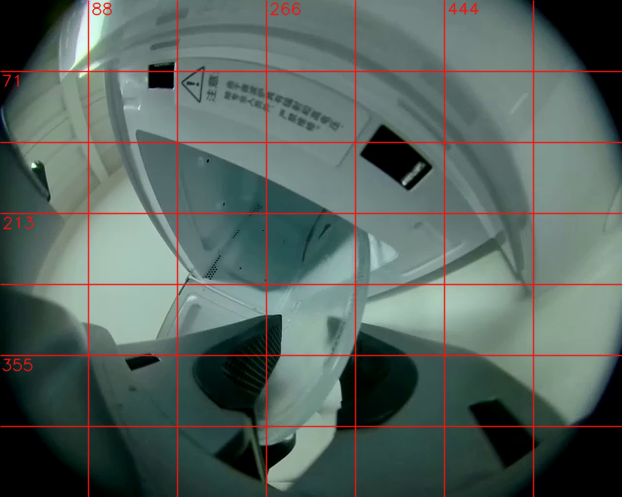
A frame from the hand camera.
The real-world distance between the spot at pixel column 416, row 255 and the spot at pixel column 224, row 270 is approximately 12.7 inches.
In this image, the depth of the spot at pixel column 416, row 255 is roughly 2.7 inches.
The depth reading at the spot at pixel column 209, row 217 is 8.4 inches.
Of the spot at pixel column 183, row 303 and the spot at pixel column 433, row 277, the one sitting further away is the spot at pixel column 183, row 303.
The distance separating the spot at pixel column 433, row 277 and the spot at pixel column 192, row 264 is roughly 12.1 inches.
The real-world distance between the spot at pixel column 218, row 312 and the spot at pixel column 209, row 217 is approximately 7.0 inches.
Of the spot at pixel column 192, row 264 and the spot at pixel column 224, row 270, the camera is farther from the spot at pixel column 224, row 270.
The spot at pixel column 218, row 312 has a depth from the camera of 9.6 inches.
